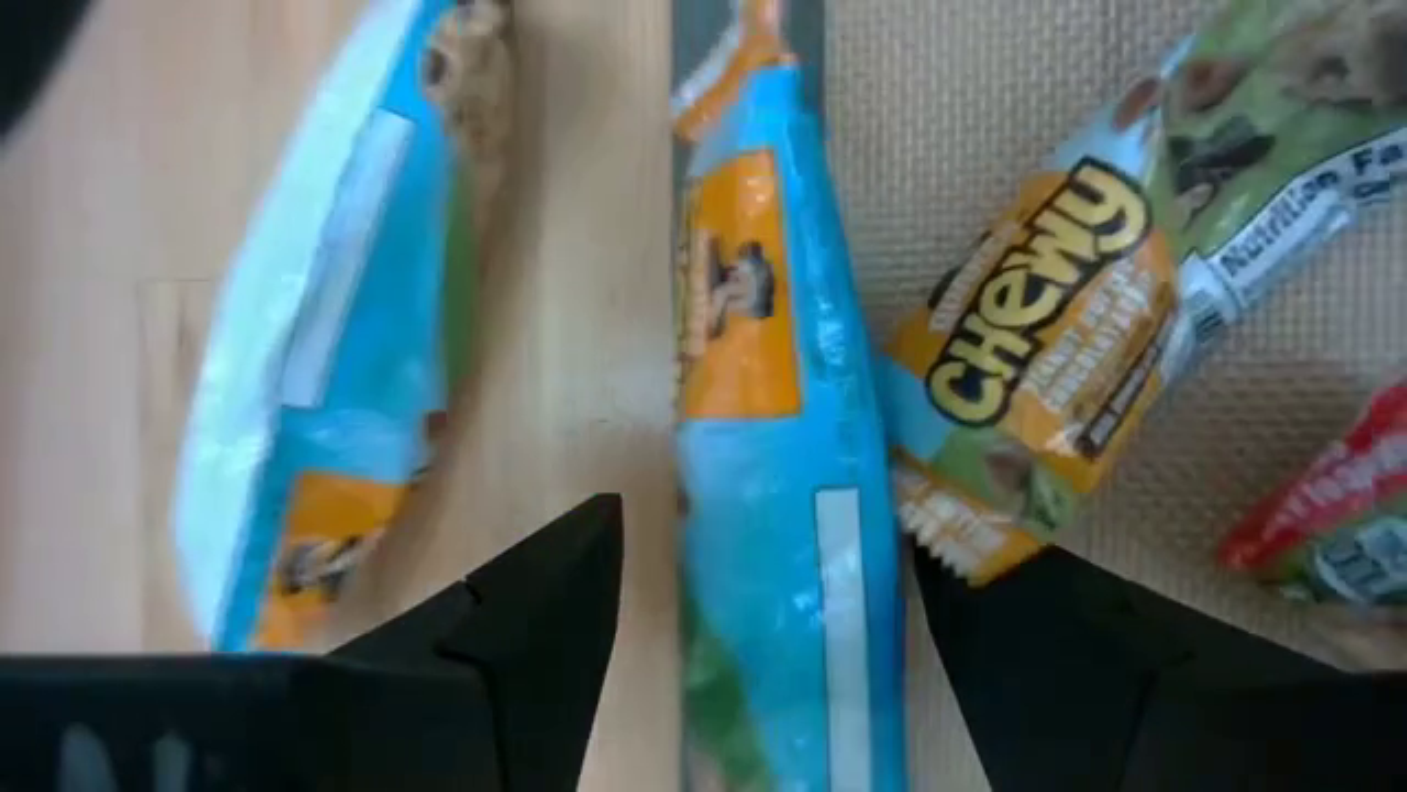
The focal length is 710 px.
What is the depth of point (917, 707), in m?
0.11
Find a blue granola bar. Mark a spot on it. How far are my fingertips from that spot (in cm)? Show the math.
Where the fingertips would meet: at (775, 527), depth: about 11.0 cm
Blue granola bar: at (770, 419), depth: about 8.4 cm
Ahead = object depth - fingertip depth = 8.4 - 11.0 = -2.6 cm
Right of the fingertips: about -0.3 cm
Down from the fingertips: about -1.7 cm
Distance = sqrt(ahead^2 + right^2 + down^2) = sqrt((-2.6)^2 + (-0.3)^2 + (-1.7)^2) = 3.1 cm
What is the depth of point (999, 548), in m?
0.08
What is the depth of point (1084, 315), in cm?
8.3
